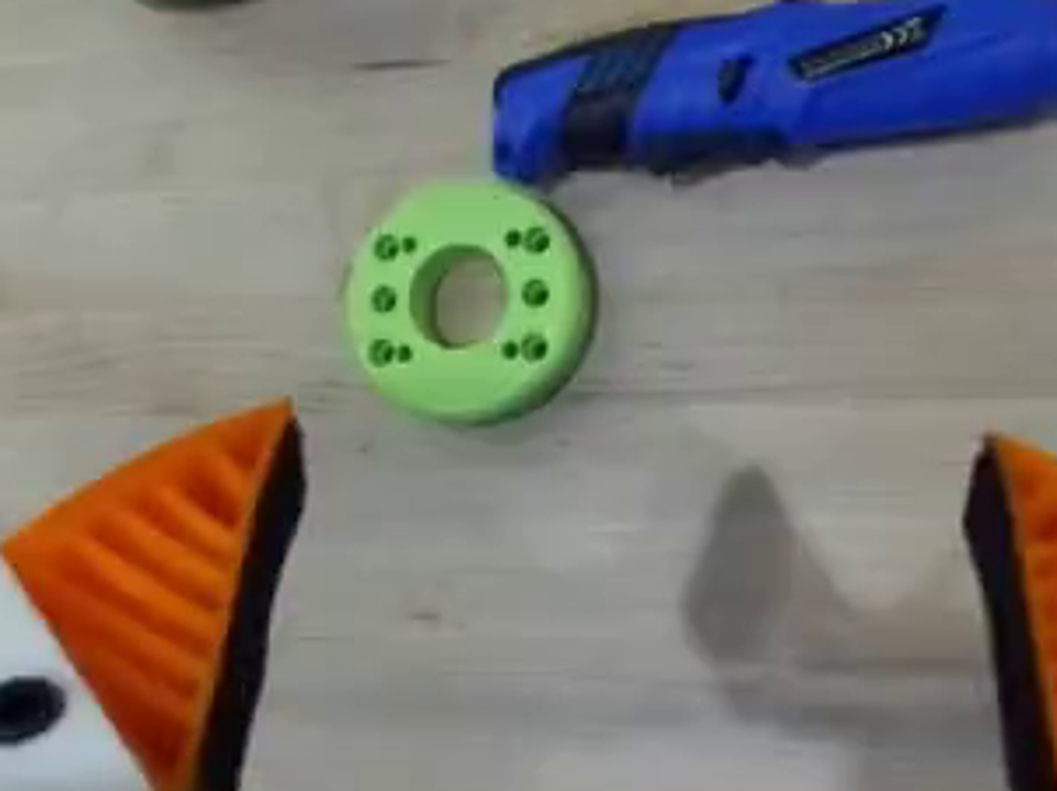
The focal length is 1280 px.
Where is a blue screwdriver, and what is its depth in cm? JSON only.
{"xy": [799, 78], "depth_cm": 41.5}
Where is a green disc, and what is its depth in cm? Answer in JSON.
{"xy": [481, 383], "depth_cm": 44.8}
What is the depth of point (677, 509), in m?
0.445
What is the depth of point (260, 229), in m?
0.504
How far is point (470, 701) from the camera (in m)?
0.454
